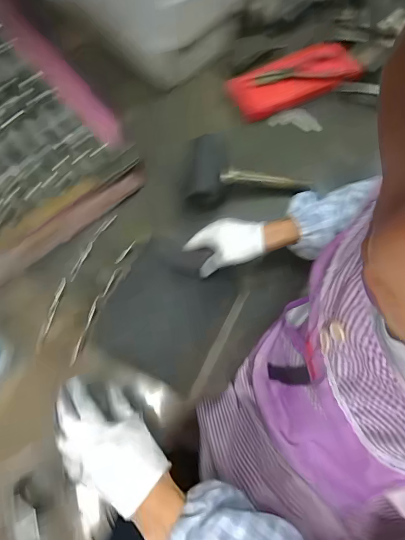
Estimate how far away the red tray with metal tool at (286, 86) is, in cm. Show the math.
Opposite edges: (235, 104), (351, 54)
True size across the line of sight ~ 26.5 cm
Size in pixels = sqrt((351 - 235)**2 + (104 - 54)**2) = 126 px
Focal length ~ 330 px
Distance = focal length * true size / size in pixels = 330 * 26.5 / 126 = 69.4 cm
